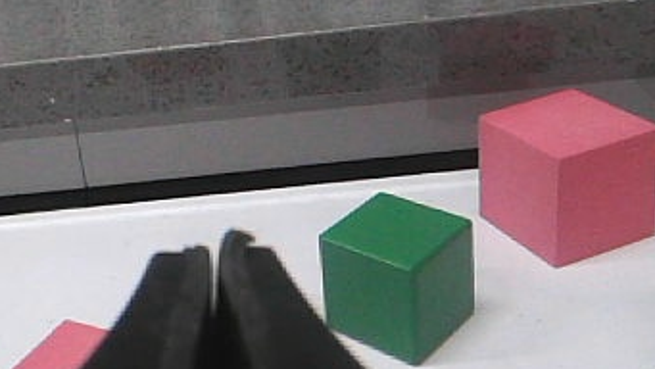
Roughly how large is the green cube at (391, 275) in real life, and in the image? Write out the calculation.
True span ≈ 7.3 cm
Endpoints: (321, 254), (473, 301)
Apparent span = √((473 - 321)² + (301 - 254)²) = 159 px
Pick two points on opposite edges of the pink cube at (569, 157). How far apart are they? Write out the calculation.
True span ≈ 9.1 cm
Endpoints: (569, 91), (569, 262)
Apparent span = 262 - 91 = 171 px
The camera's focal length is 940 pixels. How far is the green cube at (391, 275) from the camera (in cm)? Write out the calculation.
Distance from the camera = focal length · true span / apparent span = 940 · 7.3 / 159 = 43.2 cm
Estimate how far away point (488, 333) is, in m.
0.42
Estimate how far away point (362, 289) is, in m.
0.41
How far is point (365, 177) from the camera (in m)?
0.58
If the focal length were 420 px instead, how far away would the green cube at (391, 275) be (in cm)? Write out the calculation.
Distance from the camera = focal length · true span / apparent span = 420 · 7.3 / 159 = 19.3 cm
